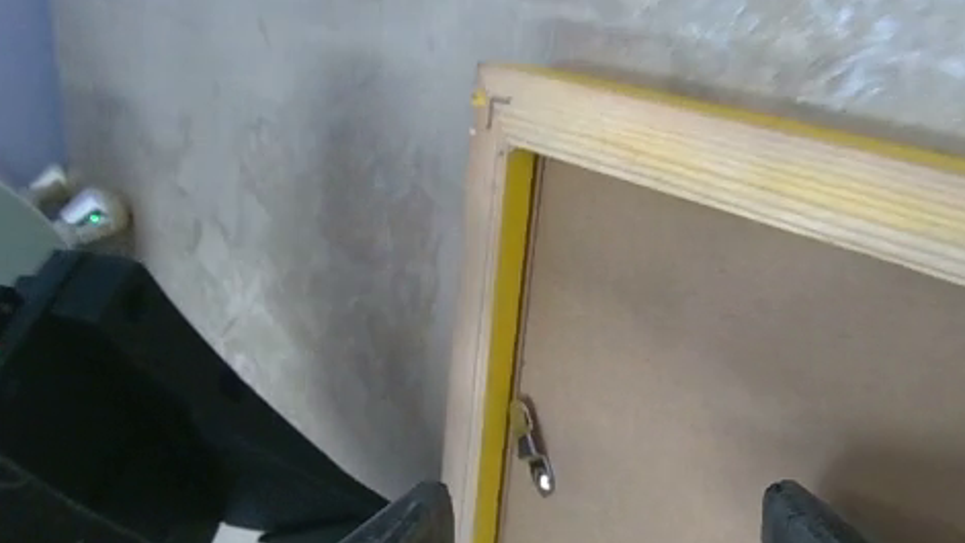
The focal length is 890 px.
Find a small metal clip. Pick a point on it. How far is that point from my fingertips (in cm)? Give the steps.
Where the fingertips would meet: pixel (607, 497), depth: about 15.0 cm
Small metal clip: pixel (525, 427), depth: about 21.1 cm
Forward = object depth - fingertip depth = 21.1 - 15.0 = 6.1 cm
Right of the fingertips: about -2.0 cm
Down from the fingertips: about -1.0 cm
Distance = sqrt(forward^2 + right^2 + down^2) = sqrt(6.1^2 + (-2.0)^2 + (-1.0)^2) = 6.5 cm
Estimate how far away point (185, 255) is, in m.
0.39
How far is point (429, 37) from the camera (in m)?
0.23
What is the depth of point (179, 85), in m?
0.37
